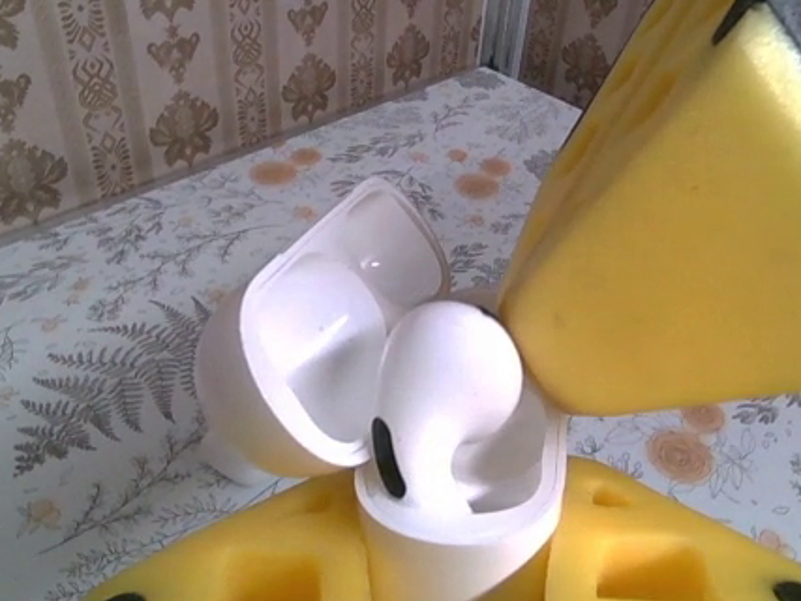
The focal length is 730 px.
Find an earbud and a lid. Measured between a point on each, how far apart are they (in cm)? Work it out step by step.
Earbud: at (451, 372), depth ≈ 7.0 cm
Lid: at (289, 354), depth ≈ 7.1 cm
Offset across the image ≈ 1.6 cm
Depth offset = 7.1 - 7.0 = 0.1 cm
Distance = √(offset across the image² + depth offset²) = √(1.6² + 0.1²) = 1.6 cm
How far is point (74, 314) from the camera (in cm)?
48.6
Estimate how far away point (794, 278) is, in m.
0.060
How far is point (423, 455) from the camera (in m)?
0.069
